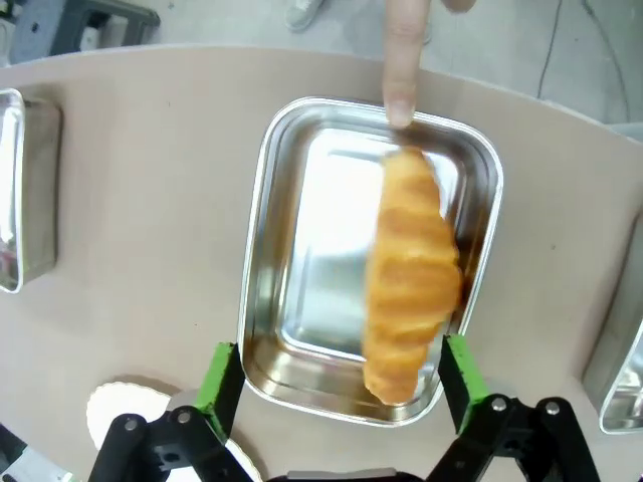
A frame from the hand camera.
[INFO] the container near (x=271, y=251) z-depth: 23 centimeters
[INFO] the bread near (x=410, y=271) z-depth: 17 centimeters
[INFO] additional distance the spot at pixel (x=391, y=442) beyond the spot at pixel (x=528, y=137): 7 centimeters
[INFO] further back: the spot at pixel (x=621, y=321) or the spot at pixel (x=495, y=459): the spot at pixel (x=495, y=459)
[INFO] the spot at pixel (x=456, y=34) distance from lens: 96 centimeters
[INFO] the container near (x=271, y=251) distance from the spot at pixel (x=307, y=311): 6 centimeters
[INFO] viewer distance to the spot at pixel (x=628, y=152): 20 centimeters
